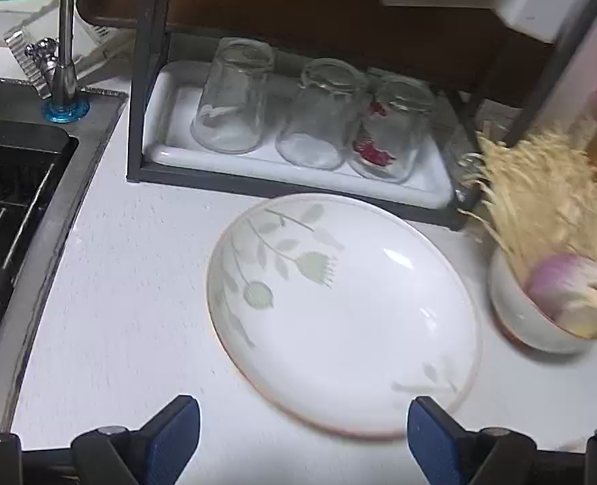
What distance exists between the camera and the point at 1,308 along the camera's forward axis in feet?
0.977

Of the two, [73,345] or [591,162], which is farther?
[591,162]

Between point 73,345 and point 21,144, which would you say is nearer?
point 73,345

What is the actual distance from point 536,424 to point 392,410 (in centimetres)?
12.6

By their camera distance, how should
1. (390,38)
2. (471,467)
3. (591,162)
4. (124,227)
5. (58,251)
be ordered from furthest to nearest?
(591,162) → (390,38) → (124,227) → (58,251) → (471,467)

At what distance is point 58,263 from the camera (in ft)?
1.046

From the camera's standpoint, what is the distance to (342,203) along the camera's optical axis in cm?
38.4

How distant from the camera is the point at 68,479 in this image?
0.272 feet

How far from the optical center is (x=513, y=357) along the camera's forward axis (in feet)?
1.227

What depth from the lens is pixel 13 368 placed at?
0.263m

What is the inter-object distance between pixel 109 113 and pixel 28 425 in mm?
288

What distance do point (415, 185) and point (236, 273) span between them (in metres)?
0.213

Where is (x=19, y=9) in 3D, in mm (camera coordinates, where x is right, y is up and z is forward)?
(-292, 253, 442)

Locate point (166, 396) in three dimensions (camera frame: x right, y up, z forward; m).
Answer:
(-0.077, -0.088, 0.282)

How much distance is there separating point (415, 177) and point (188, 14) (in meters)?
0.251

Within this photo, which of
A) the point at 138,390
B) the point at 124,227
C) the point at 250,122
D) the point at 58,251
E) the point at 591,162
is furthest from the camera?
the point at 591,162

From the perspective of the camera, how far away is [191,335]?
312mm

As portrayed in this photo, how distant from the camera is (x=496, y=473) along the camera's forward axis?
0.080 meters

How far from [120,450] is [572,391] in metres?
0.389

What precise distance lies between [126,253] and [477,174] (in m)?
0.279

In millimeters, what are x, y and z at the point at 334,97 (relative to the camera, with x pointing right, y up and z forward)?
(29, 122, 417)

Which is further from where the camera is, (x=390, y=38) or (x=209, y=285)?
(x=390, y=38)

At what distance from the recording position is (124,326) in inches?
11.93
